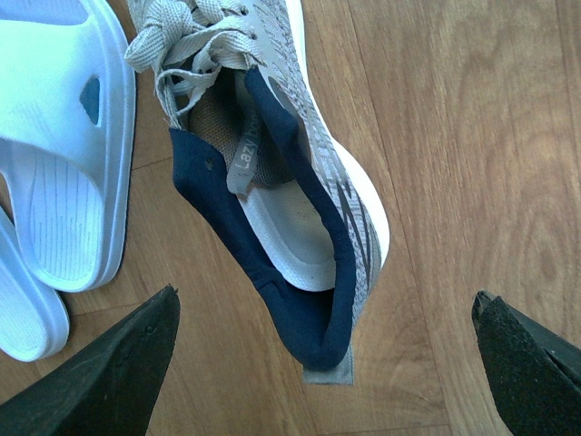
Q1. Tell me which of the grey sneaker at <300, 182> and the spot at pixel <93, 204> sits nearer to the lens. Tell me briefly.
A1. Going with the grey sneaker at <300, 182>.

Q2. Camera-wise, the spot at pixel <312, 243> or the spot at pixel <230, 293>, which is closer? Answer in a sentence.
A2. The spot at pixel <312, 243> is nearer the lens.

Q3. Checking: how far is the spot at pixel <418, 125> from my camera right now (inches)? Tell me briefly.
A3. Roughly 9.1 inches.

